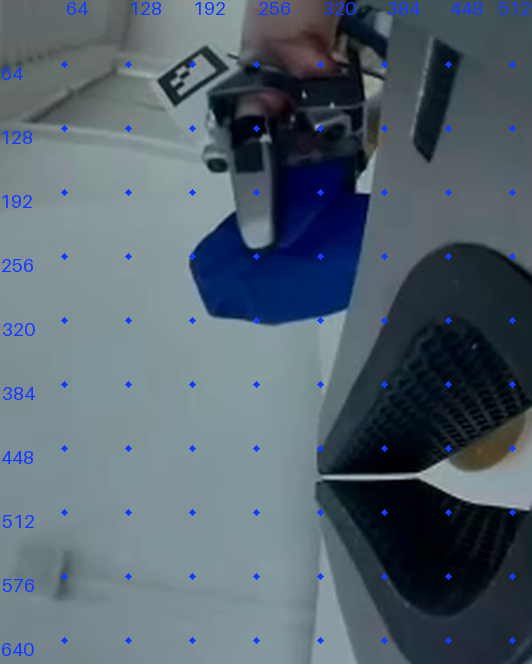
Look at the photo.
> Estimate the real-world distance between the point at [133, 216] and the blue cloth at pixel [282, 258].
In the real scene, the point at [133, 216] and the blue cloth at pixel [282, 258] are separated by 113.6 cm, point to point.
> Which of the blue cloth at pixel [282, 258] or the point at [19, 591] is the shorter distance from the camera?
Out of the blue cloth at pixel [282, 258] and the point at [19, 591], closest to the camera is the blue cloth at pixel [282, 258].
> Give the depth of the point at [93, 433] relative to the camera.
Along the camera's viewing axis, the point at [93, 433] is 61.8 cm out.
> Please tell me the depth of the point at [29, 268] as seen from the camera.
Seen from the camera, the point at [29, 268] lies at a depth of 88.9 cm.
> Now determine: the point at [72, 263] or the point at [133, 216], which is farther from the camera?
Comparing how far the point at [72, 263] and the point at [133, 216] are from the camera, the farther is the point at [133, 216].
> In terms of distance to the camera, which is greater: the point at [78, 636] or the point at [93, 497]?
Of the two, the point at [78, 636] and the point at [93, 497], the farther is the point at [93, 497].
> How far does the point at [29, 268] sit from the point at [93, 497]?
The straight-line distance between the point at [93, 497] and the point at [29, 268] is 69.3 cm.
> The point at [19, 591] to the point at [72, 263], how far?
The point at [19, 591] and the point at [72, 263] sit about 86.8 cm from each other.
